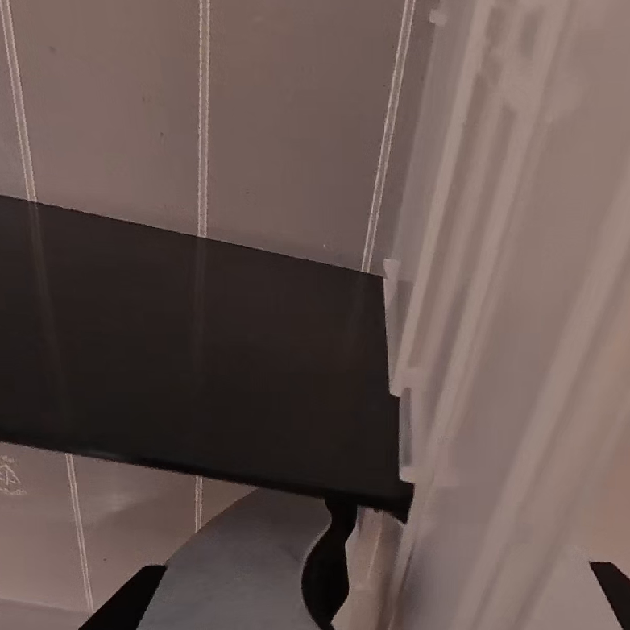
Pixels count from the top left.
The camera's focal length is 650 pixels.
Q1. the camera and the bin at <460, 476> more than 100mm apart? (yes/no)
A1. no

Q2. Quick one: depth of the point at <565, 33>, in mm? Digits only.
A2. 66

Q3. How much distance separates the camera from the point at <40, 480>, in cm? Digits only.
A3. 19.1

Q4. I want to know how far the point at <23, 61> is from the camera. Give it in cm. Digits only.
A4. 14.6

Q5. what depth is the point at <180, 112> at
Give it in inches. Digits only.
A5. 5.7

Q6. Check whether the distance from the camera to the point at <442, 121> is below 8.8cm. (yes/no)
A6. no

